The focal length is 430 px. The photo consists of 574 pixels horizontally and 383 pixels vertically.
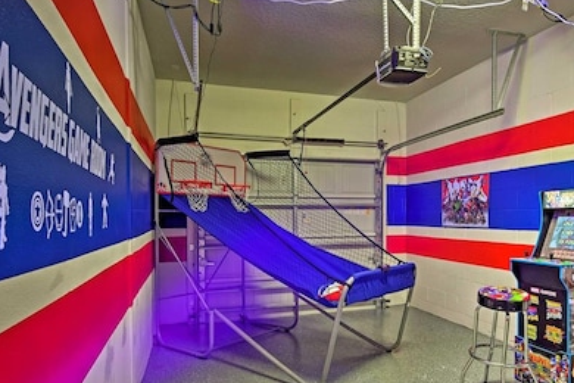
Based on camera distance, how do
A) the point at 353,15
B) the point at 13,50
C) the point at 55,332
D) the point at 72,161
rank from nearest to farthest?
the point at 13,50, the point at 55,332, the point at 72,161, the point at 353,15

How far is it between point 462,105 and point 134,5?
3.82 metres

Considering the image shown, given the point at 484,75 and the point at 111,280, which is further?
the point at 484,75

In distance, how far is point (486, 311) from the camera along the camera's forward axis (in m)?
4.65

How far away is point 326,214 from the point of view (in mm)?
6349

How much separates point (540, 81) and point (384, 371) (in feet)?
10.5

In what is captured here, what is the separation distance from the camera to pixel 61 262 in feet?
4.48

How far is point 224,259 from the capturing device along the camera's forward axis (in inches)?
221

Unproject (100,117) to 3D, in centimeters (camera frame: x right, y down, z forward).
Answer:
(-78, -31, 198)

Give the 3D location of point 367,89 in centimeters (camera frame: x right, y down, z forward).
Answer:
(116, -143, 613)

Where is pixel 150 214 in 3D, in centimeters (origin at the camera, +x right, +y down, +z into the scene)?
(-135, 25, 457)

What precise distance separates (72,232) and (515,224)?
4.27m

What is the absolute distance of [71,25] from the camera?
1.58 meters

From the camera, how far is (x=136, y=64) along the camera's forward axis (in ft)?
11.8

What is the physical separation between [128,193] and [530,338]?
126 inches

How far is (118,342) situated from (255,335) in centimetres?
279

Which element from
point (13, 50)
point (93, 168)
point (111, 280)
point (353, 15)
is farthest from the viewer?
point (353, 15)

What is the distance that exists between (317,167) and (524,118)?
2952mm

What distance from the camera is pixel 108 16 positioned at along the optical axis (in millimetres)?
2316

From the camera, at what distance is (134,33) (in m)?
3.57

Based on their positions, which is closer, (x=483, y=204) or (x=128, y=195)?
(x=128, y=195)

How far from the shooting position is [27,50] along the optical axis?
113 cm

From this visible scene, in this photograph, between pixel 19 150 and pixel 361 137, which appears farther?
pixel 361 137
